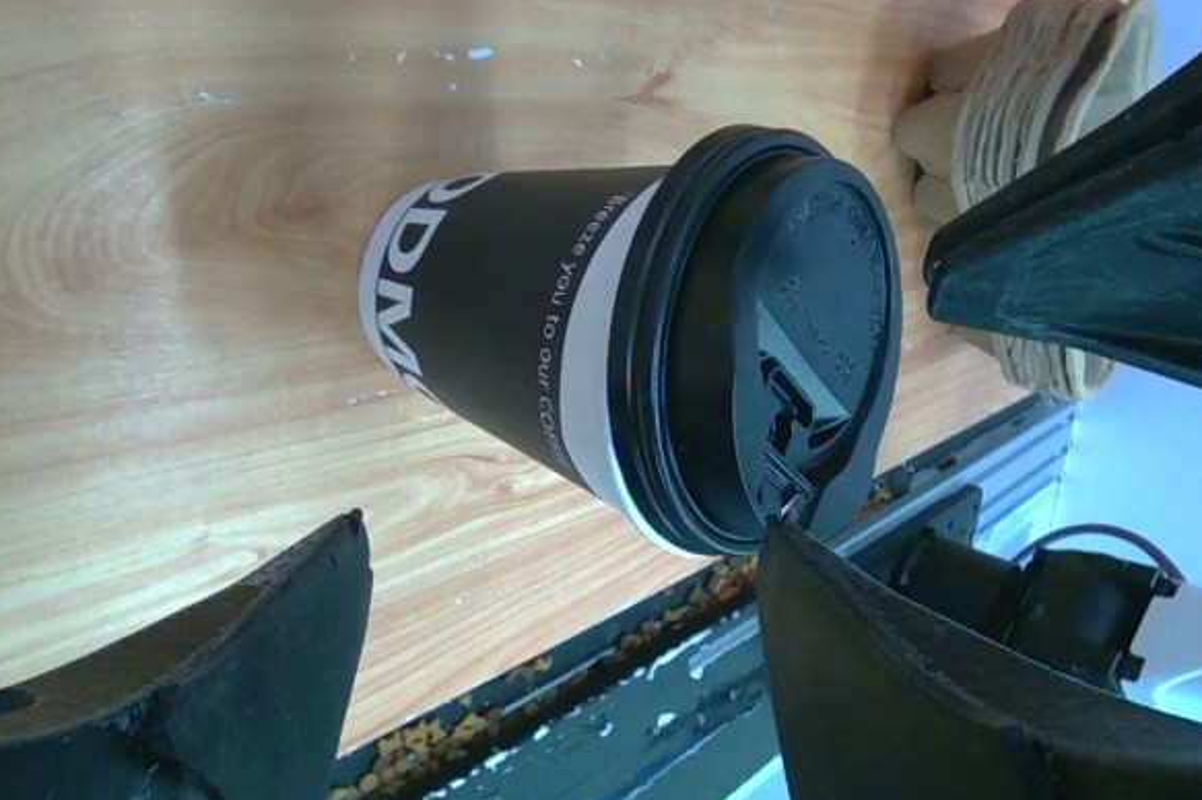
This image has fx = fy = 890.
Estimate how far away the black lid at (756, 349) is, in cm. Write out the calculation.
Actual span ≈ 8.2 cm
Endpoints: (734, 553), (781, 133)
Span in pixels = √((781 - 734)² + (553 - 133)²) = 423 px
Distance = focal length · actual span / span in pixels = 890 · 8.2 / 423 = 17.3 cm
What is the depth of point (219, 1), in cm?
19.9
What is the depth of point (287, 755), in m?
0.103
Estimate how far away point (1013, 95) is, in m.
0.365
